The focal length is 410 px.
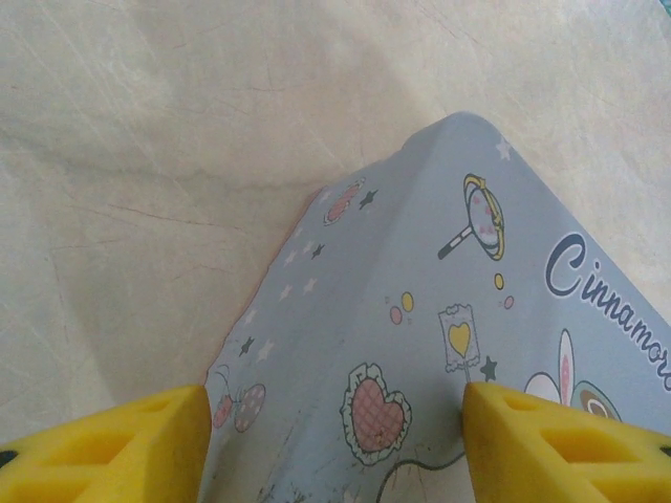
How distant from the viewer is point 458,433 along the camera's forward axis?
0.094m

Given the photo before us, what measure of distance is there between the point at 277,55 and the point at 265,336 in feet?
0.370

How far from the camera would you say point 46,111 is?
12.2cm

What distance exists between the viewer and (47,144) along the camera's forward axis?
0.397ft

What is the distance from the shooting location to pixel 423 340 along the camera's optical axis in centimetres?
9.3

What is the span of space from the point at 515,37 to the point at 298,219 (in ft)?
0.635

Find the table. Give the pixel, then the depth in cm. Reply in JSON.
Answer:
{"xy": [158, 157], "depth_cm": 13.7}

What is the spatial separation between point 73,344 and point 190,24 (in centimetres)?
11.5

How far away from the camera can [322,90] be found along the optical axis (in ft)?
0.565

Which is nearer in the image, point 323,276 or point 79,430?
point 79,430

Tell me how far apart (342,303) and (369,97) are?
0.407 feet

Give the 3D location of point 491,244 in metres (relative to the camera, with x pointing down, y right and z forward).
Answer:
(-0.002, 0.042, 0.107)

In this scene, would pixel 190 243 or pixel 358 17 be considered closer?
pixel 190 243

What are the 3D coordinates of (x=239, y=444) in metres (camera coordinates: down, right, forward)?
(0.043, -0.020, 0.091)

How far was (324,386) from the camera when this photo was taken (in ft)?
0.261

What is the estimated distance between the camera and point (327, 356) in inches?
3.29

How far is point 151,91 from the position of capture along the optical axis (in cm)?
13.7

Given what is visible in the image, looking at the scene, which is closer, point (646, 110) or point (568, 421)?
point (568, 421)
